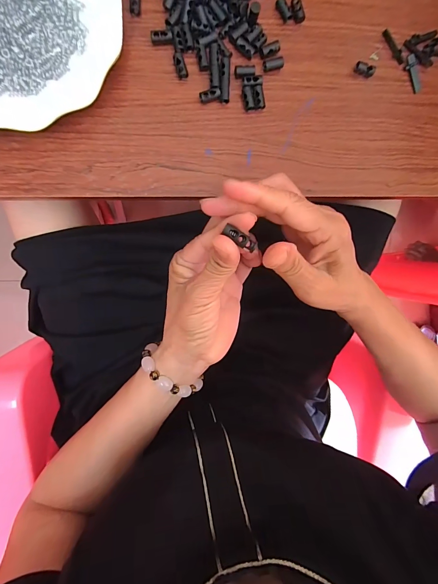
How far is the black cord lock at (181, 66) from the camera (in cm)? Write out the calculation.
Edges: (176, 52), (184, 79)
Physical span ≈ 2.5 cm
Span in pixels = √((184 − 176)² + (79 − 52)²) = 28 px
Focal length ≈ 300 px
Distance = focal length × physical span / span in pixels = 300 × 2.5 / 28 = 26.8 cm
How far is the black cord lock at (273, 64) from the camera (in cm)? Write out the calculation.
Edges: (262, 66), (284, 62)
Physical span ≈ 2.1 cm
Span in pixels = √((284 − 262)² + (66 − 62)²) = 22 px
Distance = focal length × physical span / span in pixels = 300 × 2.1 / 22 = 28.6 cm
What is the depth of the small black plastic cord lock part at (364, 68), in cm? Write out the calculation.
Edges: (354, 65), (374, 73)
Physical span ≈ 2.1 cm
Span in pixels = √((374 − 354)² + (73 − 65)²) = 22 px
Distance = focal length × physical span / span in pixels = 300 × 2.1 / 22 = 28.6 cm
